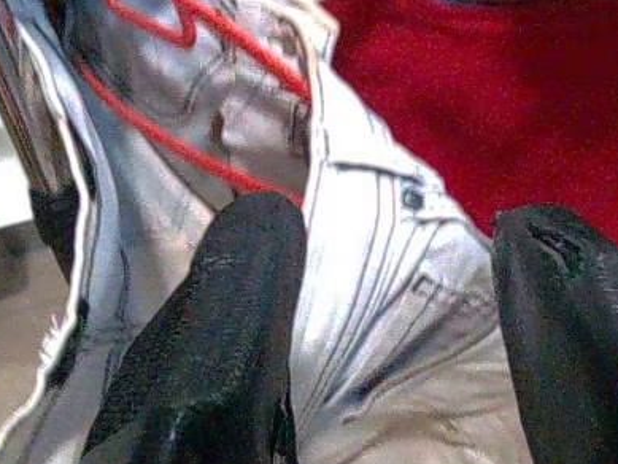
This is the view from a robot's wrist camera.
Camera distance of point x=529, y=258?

81 millimetres

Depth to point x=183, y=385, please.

63 millimetres

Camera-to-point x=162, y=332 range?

70 millimetres

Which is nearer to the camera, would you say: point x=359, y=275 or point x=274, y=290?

Point x=274, y=290

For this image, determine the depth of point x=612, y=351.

65 millimetres

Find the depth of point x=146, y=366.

67 millimetres

